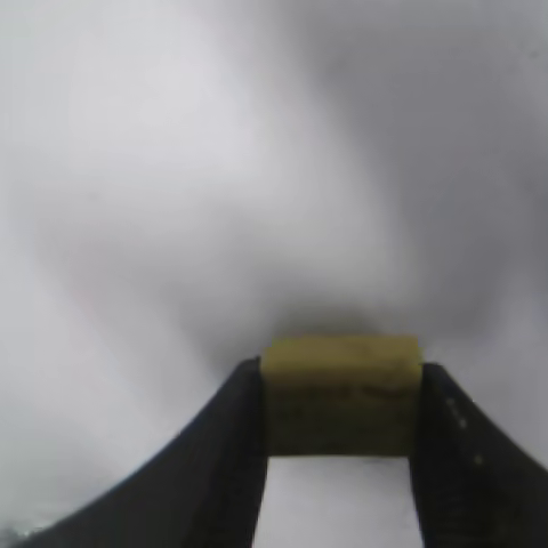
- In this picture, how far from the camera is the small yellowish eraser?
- roughly 4.2 in
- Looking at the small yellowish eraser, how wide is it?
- roughly 1.2 in
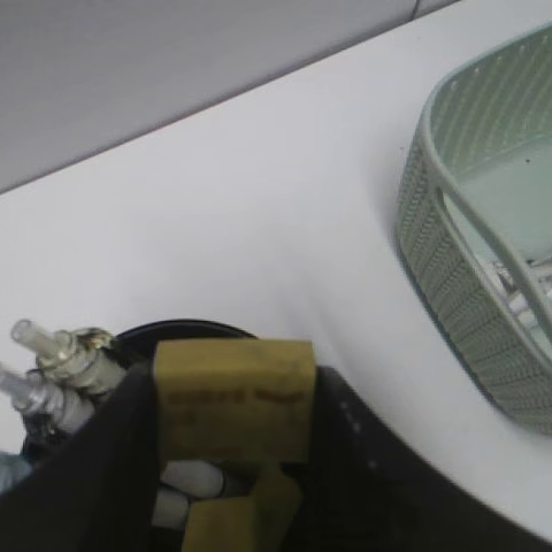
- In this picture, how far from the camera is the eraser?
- roughly 4.3 in
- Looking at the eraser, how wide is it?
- roughly 1.2 in
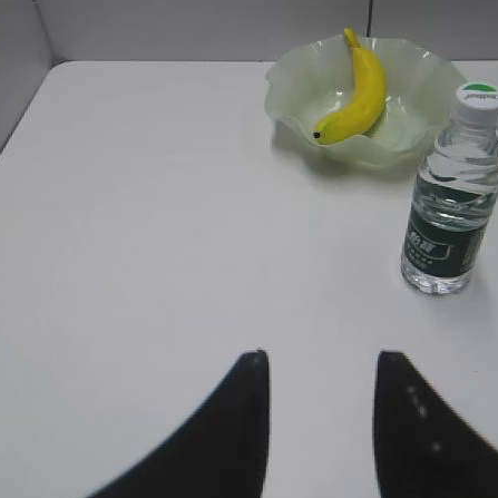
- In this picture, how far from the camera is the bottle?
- roughly 15.1 in
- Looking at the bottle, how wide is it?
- roughly 2.3 in
